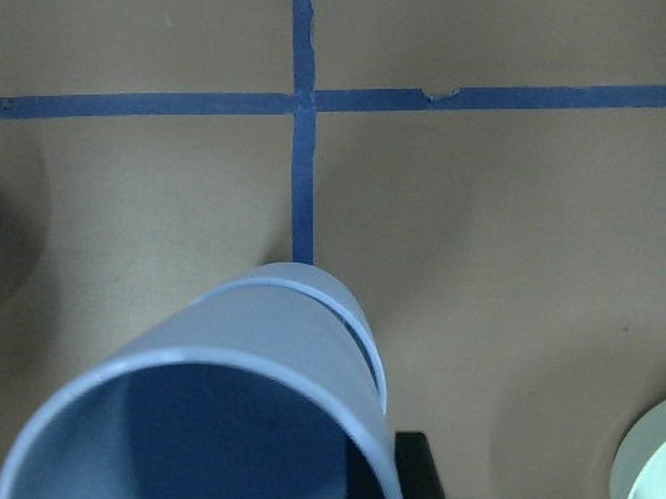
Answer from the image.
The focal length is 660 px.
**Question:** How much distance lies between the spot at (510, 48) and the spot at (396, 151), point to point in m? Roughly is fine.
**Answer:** 0.07

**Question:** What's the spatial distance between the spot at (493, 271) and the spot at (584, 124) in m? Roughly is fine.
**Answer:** 0.08

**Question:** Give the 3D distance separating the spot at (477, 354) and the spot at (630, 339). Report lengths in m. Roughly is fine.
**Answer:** 0.07

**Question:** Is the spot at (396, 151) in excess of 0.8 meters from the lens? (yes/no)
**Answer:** no

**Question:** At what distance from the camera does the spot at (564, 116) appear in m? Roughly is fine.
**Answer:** 0.30

